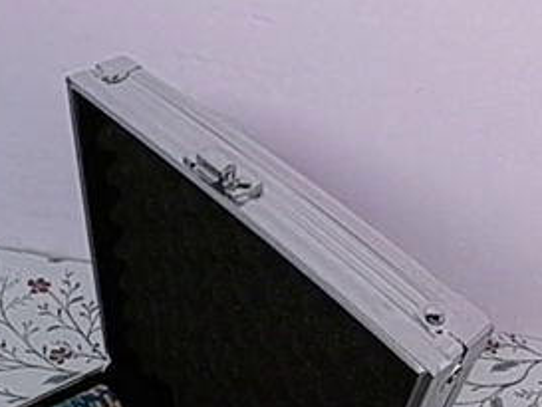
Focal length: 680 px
Taking 700 millimeters as the threshold, is the spot at pixel (84, 364) beyond it from the camera? Answer in JSON. -> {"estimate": false}
How far from the camera would you say the spot at pixel (425, 122) is, in mm? Answer in JSON. -> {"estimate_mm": 444}
What's the z-distance of the spot at pixel (358, 2) from the camera, in mm? Answer in JSON. -> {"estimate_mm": 402}
Out of the spot at pixel (324, 344) and the spot at pixel (280, 16), which is closer in? Answer in JSON. -> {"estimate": "spot at pixel (324, 344)"}
Checking: how far is the spot at pixel (429, 380) from my camera right now, in mm? Answer in JSON. -> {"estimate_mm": 177}
For the log: distance between the spot at pixel (84, 364) and the spot at pixel (429, 380), in mm? Answer in JSON. -> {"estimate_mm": 328}
If you stretched a string from the spot at pixel (324, 344) straight to the spot at pixel (425, 122), how long would it be, in mm? Answer in JSON. -> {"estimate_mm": 248}
depth of the spot at pixel (261, 122)
Report lengths in mm. Answer in JSON. -> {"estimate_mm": 452}
